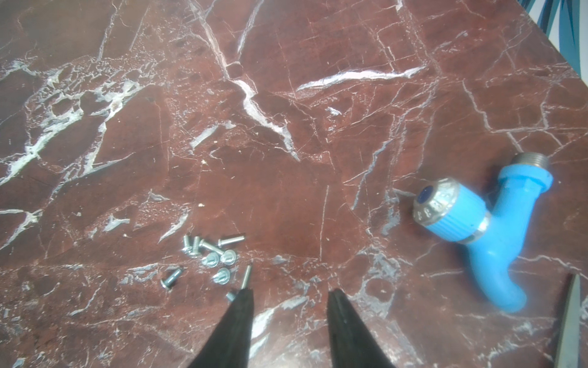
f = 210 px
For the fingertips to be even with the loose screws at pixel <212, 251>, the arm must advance 3 in.
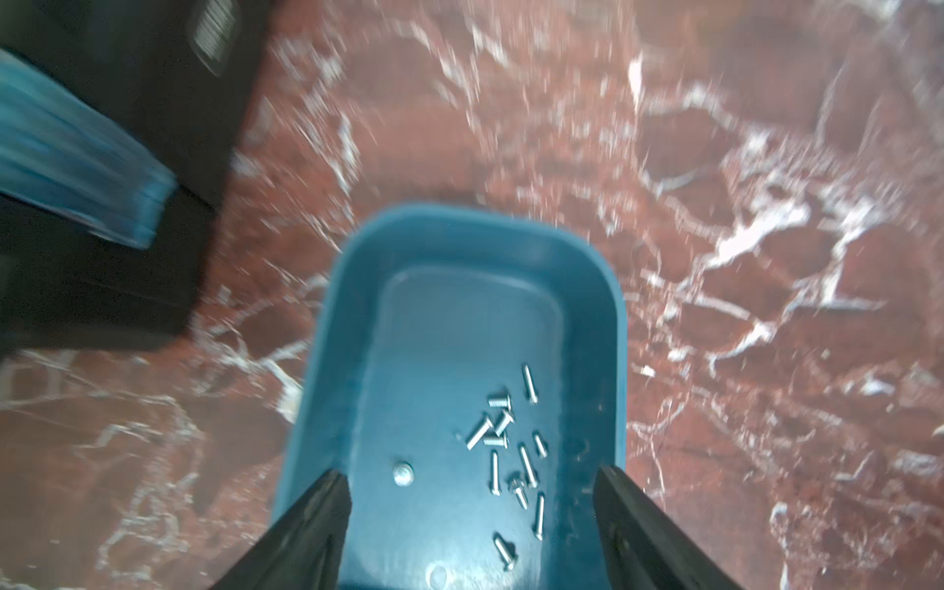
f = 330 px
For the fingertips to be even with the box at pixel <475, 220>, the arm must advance 5 in.
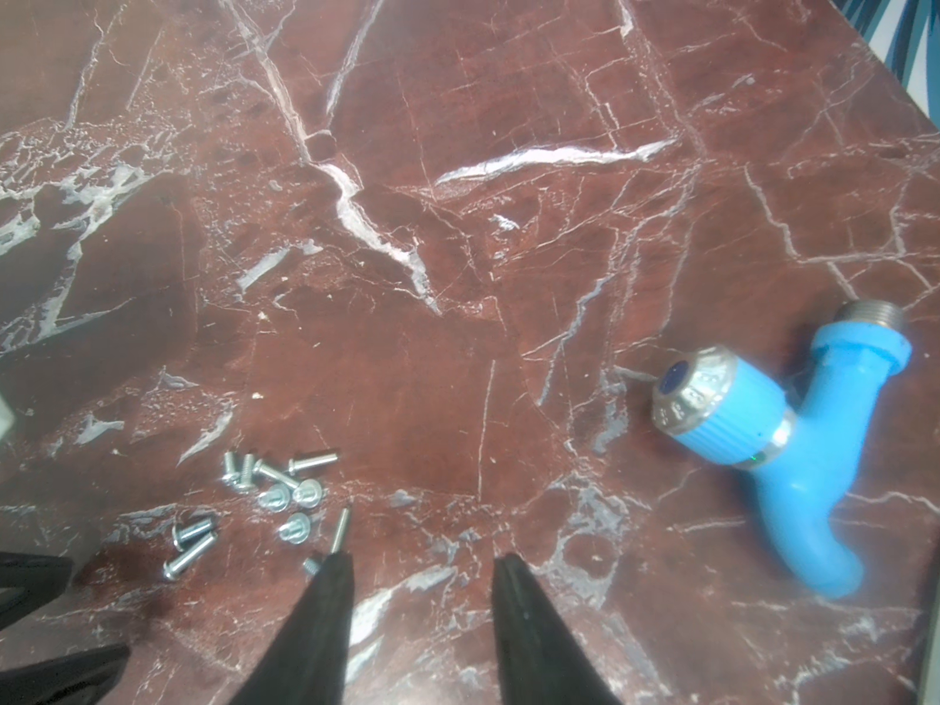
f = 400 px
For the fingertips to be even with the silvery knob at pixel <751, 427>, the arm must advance 2 in.
